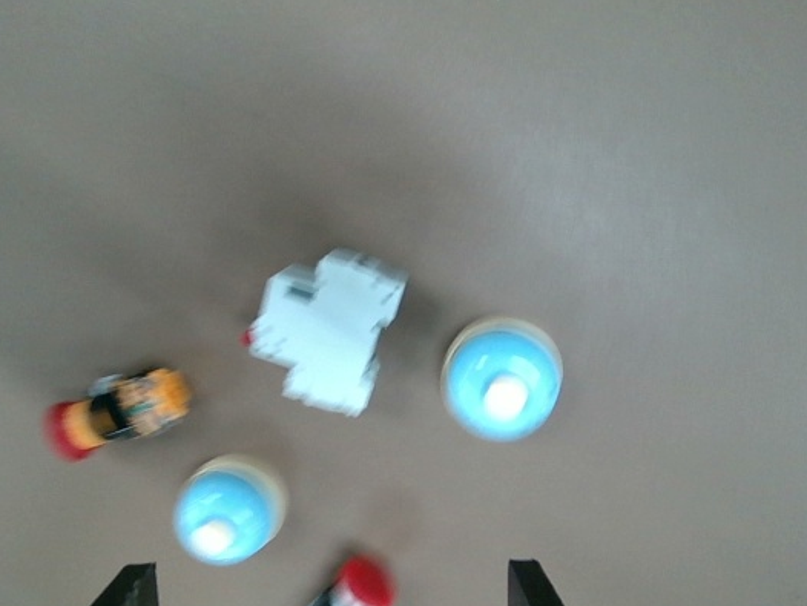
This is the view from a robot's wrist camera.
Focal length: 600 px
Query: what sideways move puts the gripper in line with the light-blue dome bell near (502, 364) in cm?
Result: Right 7.8 centimetres.
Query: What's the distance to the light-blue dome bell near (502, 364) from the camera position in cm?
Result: 29.9 centimetres.
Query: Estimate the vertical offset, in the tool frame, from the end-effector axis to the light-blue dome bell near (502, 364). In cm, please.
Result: Up 3.9 centimetres.
